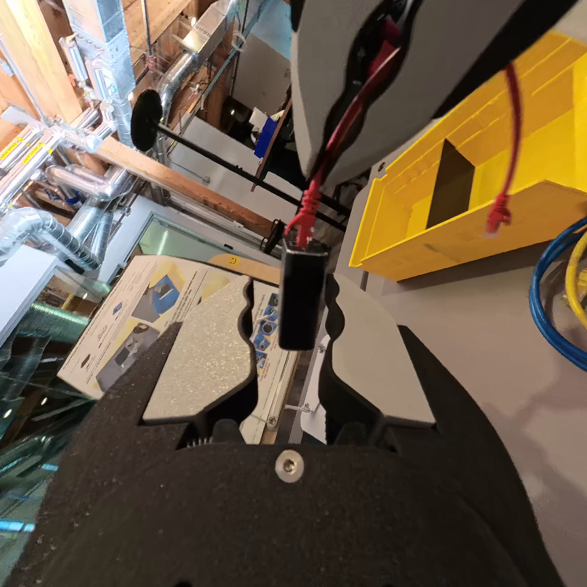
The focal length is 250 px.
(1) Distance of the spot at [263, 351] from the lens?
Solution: Approximately 0.439 m
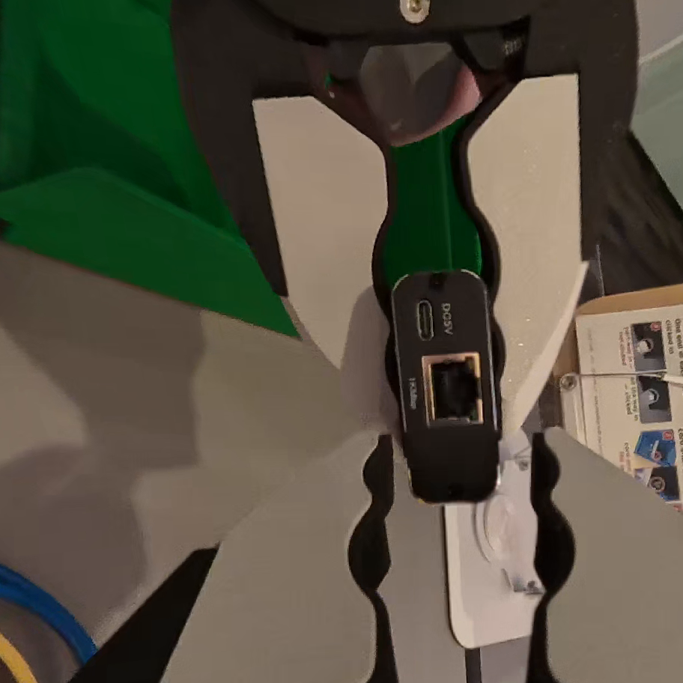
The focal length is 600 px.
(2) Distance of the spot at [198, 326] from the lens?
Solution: Approximately 0.412 m
